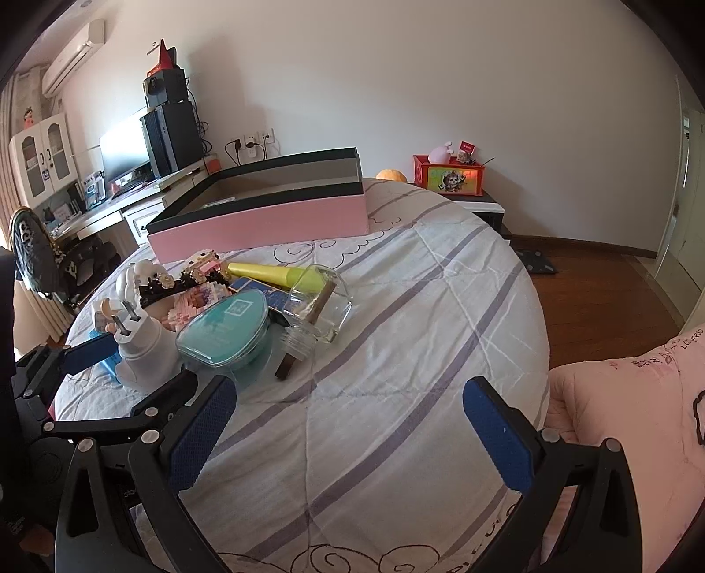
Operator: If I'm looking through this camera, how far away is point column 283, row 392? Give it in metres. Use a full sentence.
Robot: The distance between the lens and point column 283, row 392 is 0.150m.
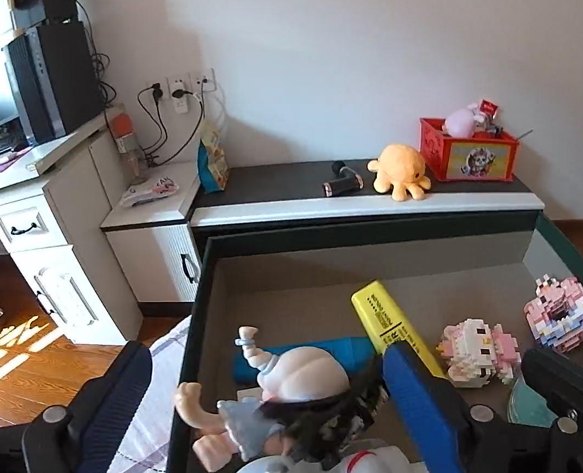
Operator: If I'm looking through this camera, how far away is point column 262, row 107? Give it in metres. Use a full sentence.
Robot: The distance between the lens and point column 262, row 107 is 1.125m.
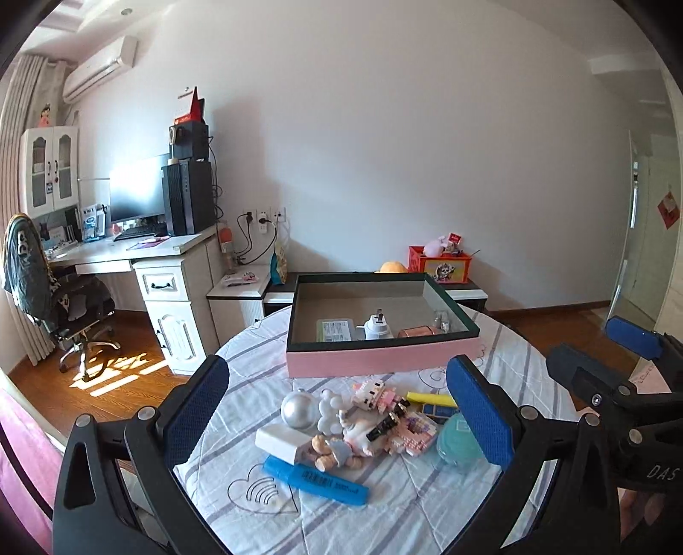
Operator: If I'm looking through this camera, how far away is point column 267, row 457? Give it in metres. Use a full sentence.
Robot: The distance between the lens and point column 267, row 457 is 0.222m.
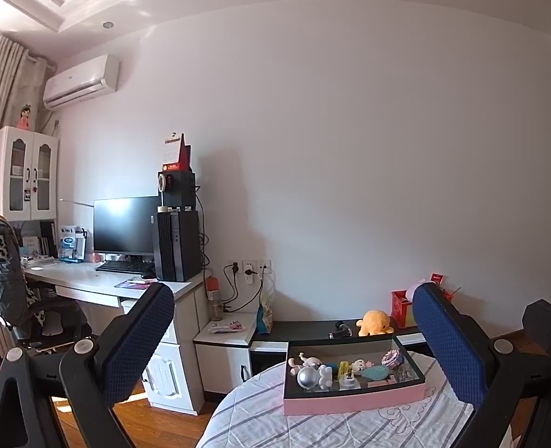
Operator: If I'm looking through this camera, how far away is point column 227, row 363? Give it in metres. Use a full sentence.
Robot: The distance between the lens and point column 227, row 363 is 1.381m.
